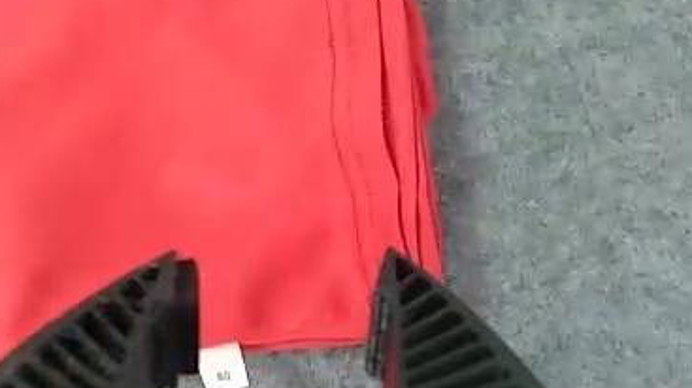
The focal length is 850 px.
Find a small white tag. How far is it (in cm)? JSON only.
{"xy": [219, 364], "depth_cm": 27.4}
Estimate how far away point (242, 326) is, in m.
0.279
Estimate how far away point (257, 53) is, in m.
0.293
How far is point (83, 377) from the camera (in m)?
0.104
